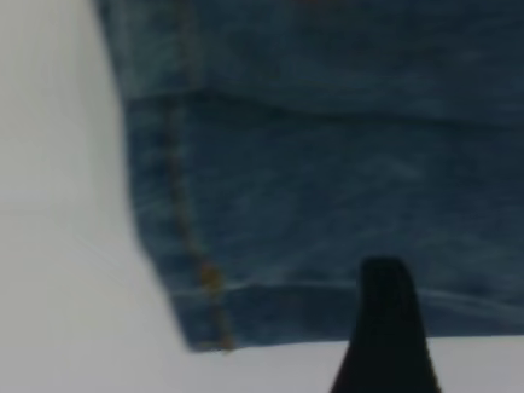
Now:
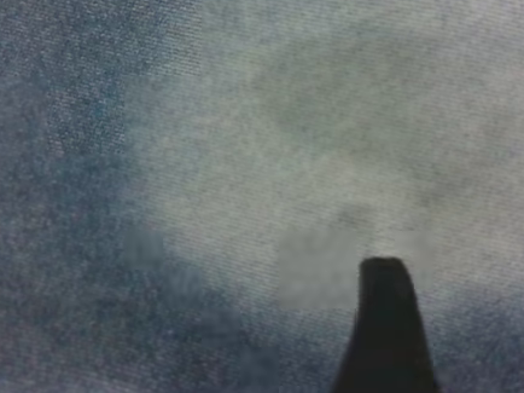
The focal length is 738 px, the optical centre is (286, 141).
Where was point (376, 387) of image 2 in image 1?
on the gripper
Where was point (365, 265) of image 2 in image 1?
on the gripper
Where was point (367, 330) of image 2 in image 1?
on the gripper
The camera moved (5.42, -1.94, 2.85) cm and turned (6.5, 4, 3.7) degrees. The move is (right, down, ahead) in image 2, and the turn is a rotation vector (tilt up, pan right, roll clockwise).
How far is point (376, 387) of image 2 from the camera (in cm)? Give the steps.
In image 1: it moves with the camera, so can't triangulate
Estimated depth ≈ 8.8 cm
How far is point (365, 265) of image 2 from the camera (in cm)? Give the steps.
In image 1: it moves with the camera, so can't triangulate
Estimated depth ≈ 12.3 cm
